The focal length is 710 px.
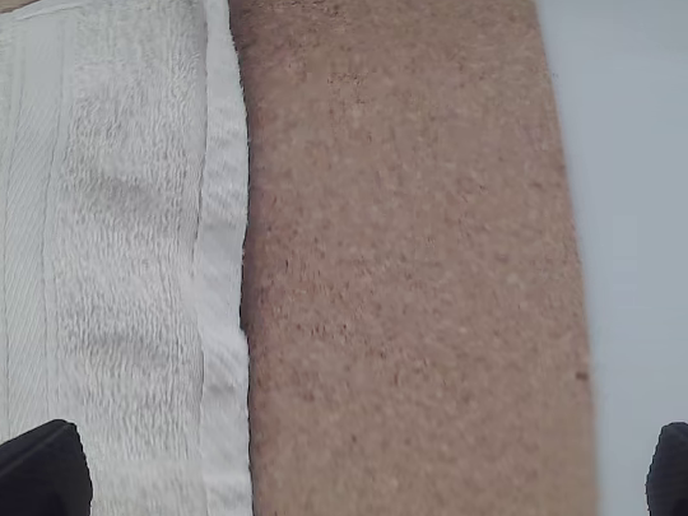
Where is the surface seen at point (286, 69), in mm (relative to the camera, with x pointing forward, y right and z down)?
(209, -18, -58)

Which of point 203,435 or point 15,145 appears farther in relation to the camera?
point 15,145

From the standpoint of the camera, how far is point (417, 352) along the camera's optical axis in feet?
0.636

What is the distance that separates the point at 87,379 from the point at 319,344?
7.3 cm

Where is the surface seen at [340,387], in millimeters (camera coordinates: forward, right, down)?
(195, -1, 36)

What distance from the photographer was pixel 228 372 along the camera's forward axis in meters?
0.194

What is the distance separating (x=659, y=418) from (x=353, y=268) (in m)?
0.101

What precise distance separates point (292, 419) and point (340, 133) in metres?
0.084

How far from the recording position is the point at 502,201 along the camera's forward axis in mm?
196

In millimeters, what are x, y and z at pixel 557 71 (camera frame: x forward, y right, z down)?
(200, 64, -58)

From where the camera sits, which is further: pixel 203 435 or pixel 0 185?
pixel 0 185

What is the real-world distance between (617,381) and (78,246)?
167mm

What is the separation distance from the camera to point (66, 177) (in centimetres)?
21.0

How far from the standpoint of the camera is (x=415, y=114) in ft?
0.664

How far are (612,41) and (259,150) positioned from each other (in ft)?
0.381

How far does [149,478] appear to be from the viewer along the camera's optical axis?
0.629 feet

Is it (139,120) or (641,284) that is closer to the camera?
(641,284)

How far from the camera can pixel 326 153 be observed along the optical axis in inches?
8.02

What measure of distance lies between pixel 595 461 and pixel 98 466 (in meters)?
0.148

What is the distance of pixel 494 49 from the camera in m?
0.202

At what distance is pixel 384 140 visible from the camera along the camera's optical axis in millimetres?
202
